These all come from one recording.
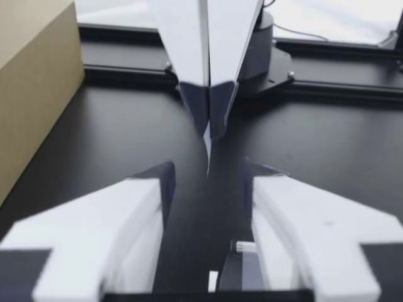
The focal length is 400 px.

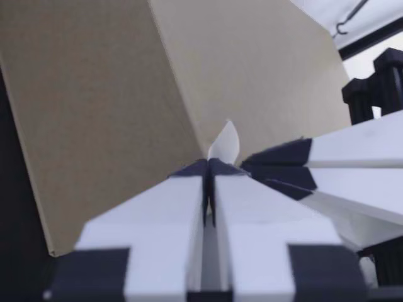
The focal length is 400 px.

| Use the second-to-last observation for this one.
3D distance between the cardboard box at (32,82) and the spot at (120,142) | 4.8 inches. |
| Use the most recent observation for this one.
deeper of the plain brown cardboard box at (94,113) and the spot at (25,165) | The spot at (25,165). |
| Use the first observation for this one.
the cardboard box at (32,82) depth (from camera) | 17.7 inches. |
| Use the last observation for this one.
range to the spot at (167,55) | 7.3 inches. |
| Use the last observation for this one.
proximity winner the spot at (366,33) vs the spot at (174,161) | The spot at (174,161). |
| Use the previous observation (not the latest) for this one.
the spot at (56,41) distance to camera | 19.8 inches. |
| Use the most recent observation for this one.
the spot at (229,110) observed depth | 8.3 inches. |
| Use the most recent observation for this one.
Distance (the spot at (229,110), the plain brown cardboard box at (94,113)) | 2.8 inches. |
